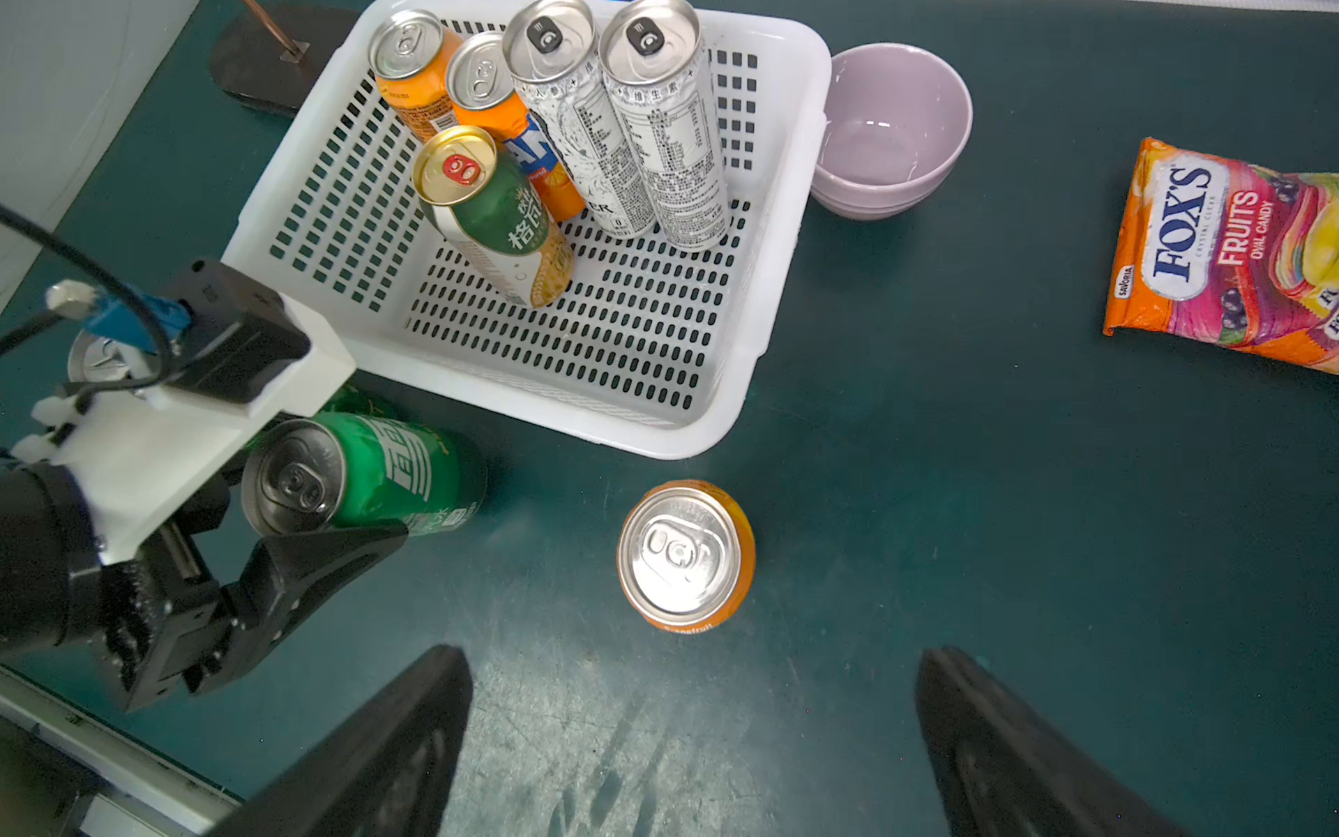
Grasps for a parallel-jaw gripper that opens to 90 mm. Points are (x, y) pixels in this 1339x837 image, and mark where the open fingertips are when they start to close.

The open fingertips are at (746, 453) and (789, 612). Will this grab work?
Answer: No

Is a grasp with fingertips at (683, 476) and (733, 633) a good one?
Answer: Yes

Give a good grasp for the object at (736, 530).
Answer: [[684, 651], [702, 464]]

